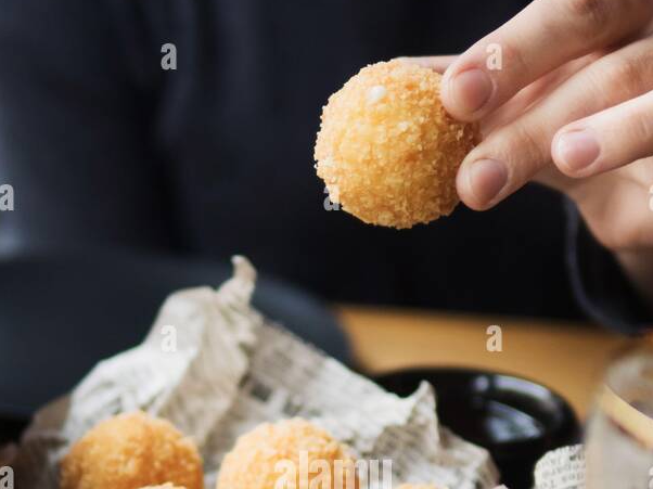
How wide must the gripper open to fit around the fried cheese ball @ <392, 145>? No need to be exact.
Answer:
About 4 centimeters, judging by the image.
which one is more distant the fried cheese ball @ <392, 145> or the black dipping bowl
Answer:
That's the black dipping bowl.
